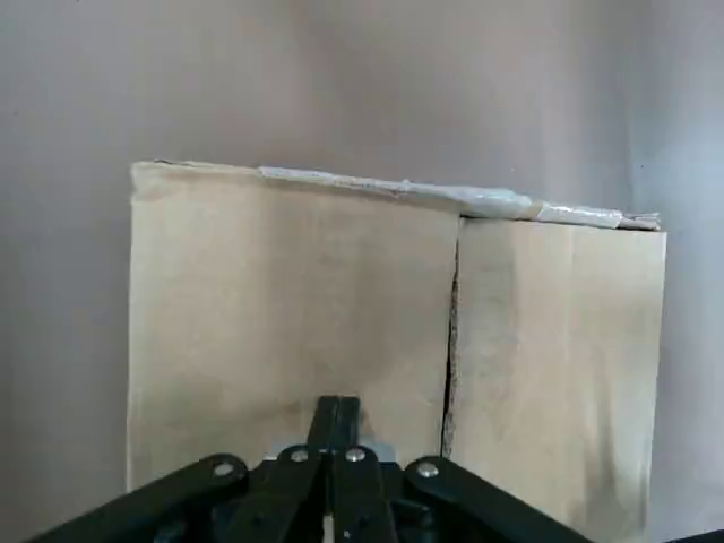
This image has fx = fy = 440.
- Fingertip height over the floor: 0.20 metres
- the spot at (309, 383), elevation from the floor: 0.19 metres
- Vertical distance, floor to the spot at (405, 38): 0.00 metres
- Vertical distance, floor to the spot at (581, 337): 0.19 metres
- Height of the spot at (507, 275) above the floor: 0.19 metres
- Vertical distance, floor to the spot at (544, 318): 0.19 metres
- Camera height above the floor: 0.34 metres
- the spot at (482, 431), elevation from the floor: 0.19 metres
